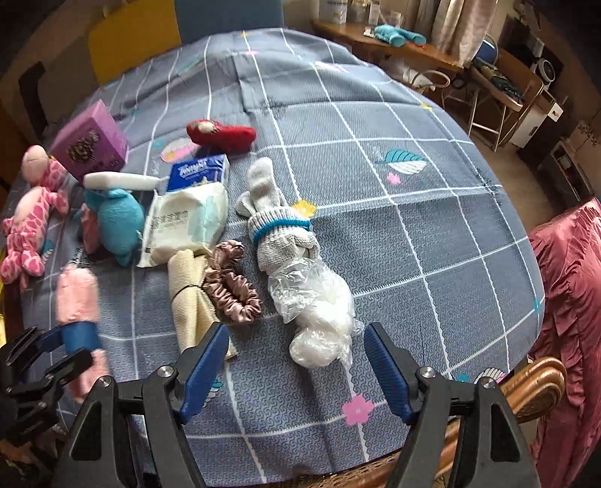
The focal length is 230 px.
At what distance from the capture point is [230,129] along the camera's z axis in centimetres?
26.4

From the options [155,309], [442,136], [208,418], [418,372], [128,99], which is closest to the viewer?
[418,372]

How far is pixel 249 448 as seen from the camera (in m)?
0.137

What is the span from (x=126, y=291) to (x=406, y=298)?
29.8 cm

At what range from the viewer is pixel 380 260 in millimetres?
221

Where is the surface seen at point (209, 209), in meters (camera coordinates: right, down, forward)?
(-0.088, -0.035, 0.211)

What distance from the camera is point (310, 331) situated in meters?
0.158

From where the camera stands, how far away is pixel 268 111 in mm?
322

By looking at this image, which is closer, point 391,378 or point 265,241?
point 391,378

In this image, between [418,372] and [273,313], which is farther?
[273,313]

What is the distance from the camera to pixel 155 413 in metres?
0.041

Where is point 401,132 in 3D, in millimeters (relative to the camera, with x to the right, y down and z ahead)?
(160, -180, 313)

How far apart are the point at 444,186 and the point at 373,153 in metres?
0.108

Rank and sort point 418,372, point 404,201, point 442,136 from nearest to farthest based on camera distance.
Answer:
point 418,372 < point 404,201 < point 442,136

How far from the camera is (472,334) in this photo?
185 millimetres

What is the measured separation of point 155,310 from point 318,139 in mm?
290

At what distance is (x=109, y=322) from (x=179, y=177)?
189mm

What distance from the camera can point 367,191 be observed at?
10.22 inches

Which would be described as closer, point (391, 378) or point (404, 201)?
point (391, 378)

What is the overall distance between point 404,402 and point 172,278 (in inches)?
7.55

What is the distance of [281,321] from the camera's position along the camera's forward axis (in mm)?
192

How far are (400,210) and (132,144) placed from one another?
442mm

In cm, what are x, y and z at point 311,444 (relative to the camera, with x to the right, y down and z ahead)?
(1.1, 16.9, 14.2)
